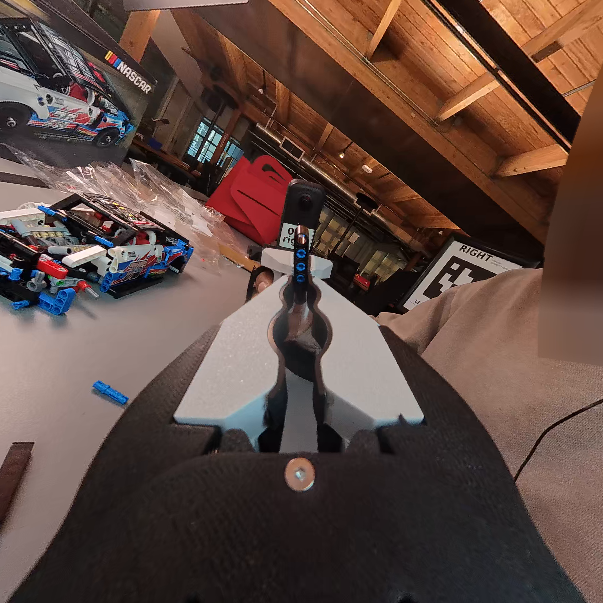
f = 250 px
Is point (488, 16) in front of point (114, 278), as seen from the camera? Return JSON.
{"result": false}
Which lies at a shorter distance from the camera: point (165, 418) or point (500, 44)? Return JSON.
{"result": "point (165, 418)"}
In this image, is point (92, 334) over 52 cm away from the camera? Return JSON.
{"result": false}
